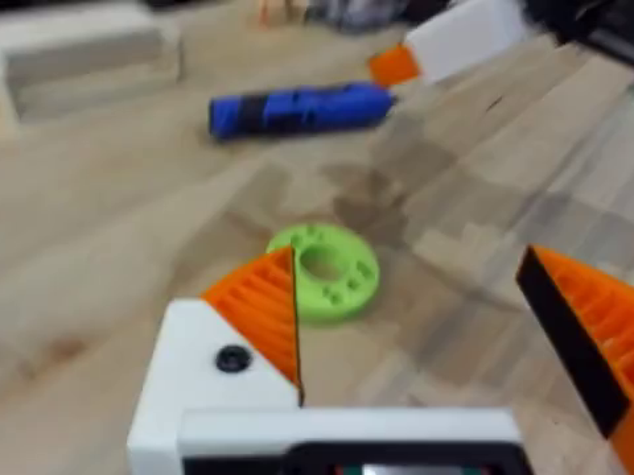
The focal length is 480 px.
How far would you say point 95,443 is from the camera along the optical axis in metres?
0.262

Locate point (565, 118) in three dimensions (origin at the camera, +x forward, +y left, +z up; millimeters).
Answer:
(645, -325, 156)

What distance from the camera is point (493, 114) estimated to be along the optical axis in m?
0.618

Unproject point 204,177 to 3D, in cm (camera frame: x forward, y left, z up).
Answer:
(43.3, 10.3, 5.5)

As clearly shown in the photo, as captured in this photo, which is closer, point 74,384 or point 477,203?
point 74,384

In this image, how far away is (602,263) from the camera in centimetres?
45.4

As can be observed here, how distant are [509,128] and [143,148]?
42.8cm

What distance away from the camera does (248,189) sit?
17.04 inches

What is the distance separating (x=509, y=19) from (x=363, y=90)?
26.0 centimetres

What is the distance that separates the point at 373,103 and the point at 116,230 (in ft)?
0.966

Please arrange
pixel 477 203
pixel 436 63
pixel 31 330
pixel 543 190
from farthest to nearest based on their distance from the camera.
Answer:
pixel 543 190, pixel 477 203, pixel 31 330, pixel 436 63

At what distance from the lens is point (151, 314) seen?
1.064ft

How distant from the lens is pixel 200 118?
0.499 meters

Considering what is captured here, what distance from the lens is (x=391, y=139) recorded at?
1.752 ft

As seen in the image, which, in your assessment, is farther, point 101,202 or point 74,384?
point 101,202

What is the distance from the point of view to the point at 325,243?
1.237 feet

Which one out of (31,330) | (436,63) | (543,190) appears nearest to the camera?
(436,63)

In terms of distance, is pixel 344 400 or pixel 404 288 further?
pixel 404 288

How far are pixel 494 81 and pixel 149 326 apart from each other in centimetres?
59.1

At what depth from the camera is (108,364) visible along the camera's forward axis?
0.294 metres

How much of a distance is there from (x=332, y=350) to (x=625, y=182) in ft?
1.410

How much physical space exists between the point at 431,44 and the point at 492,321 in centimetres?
21.6

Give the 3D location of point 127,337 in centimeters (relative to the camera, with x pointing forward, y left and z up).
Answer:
(30.9, 12.4, -6.5)
